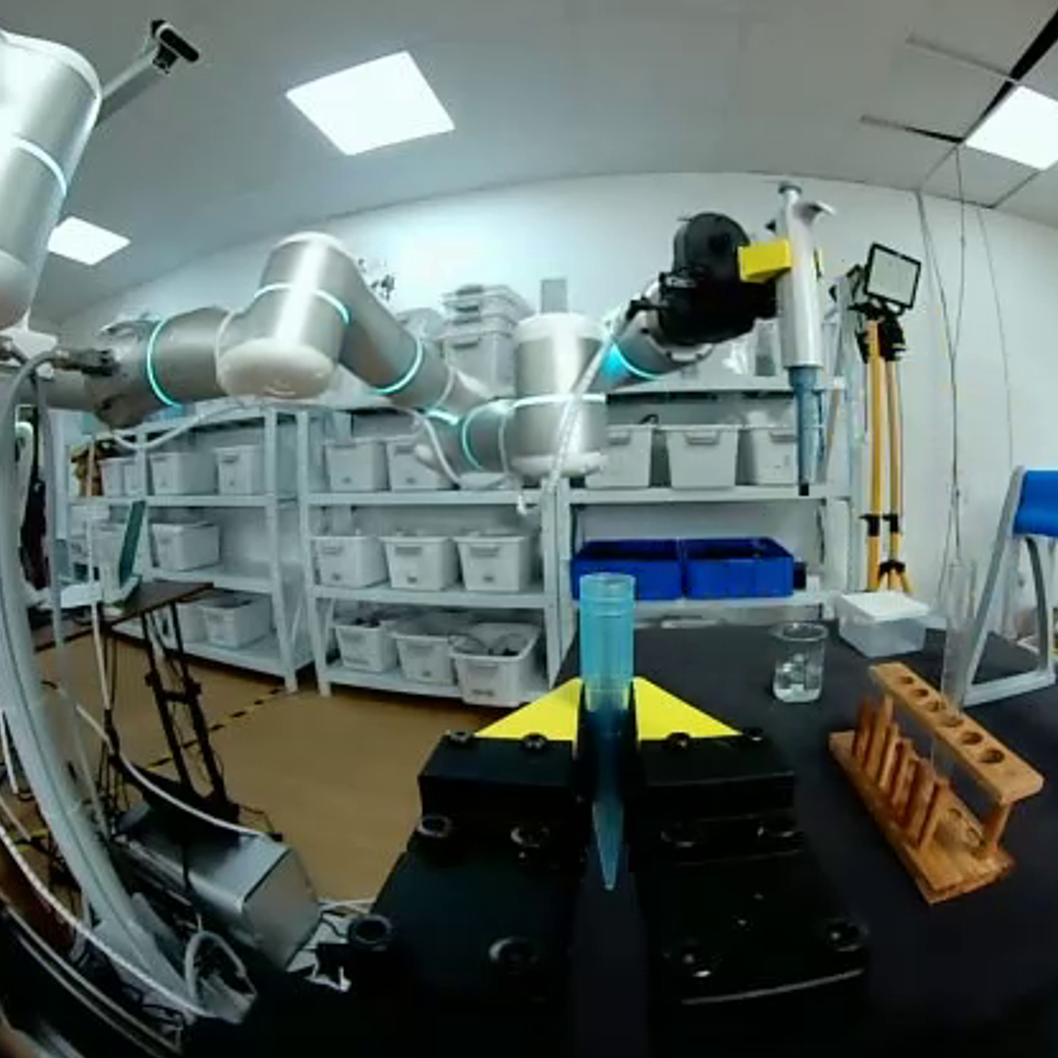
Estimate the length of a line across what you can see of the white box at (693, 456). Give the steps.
Real size: about 24.4 cm
Edge pixels: (670, 456), (736, 456)
Size in the image = 736 - 670 = 66 px
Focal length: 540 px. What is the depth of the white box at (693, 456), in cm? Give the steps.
Depth = focal length * real size / size in the image = 540 * 24.4 / 66 = 199.6 cm
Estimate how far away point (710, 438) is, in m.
1.921
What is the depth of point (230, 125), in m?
1.556
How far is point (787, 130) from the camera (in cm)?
205.8
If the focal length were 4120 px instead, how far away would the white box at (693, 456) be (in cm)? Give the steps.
Depth = focal length * real size / size in the image = 4120 * 24.4 / 66 = 1523.2 cm
